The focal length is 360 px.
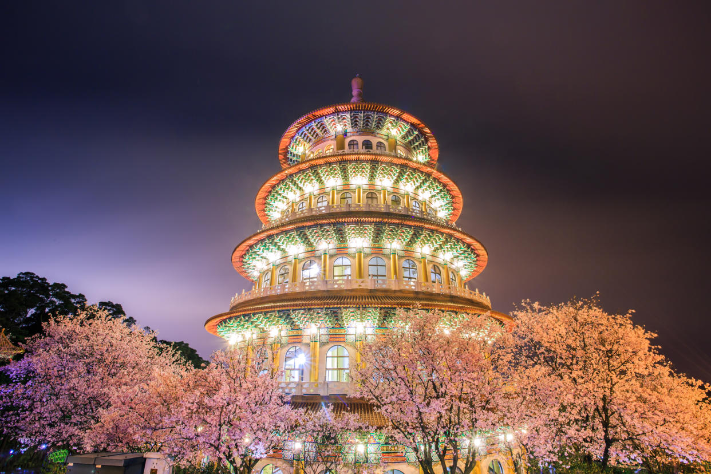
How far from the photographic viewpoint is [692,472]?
19.8 metres

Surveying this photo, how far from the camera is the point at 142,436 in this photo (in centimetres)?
1722

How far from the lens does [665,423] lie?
18688 mm

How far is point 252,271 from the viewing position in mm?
33469

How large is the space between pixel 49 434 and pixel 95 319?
1005cm

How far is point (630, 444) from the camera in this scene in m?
18.6

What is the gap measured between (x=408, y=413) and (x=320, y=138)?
27771 millimetres

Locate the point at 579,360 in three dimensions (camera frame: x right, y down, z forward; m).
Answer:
(12.51, 6.88, 20.28)

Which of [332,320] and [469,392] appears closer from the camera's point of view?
[469,392]

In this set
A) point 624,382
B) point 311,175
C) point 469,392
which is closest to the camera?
point 469,392

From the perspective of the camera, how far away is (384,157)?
29188 millimetres

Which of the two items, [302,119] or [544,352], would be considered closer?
[544,352]

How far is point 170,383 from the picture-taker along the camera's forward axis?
18.3 meters

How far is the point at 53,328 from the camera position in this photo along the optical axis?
93.1 feet

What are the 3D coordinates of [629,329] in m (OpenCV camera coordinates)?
(15.44, 5.20, 20.44)

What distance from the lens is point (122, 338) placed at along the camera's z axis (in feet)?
90.1

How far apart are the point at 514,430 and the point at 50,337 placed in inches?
1341

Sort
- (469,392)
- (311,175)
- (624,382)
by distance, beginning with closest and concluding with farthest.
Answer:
(469,392), (624,382), (311,175)

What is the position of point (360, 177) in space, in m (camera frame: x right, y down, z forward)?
(0.41, -4.99, 30.34)

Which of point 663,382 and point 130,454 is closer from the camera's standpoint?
point 130,454

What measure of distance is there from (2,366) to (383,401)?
36.9 m

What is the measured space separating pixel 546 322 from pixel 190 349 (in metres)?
65.9

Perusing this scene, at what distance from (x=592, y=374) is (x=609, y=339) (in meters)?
2.39
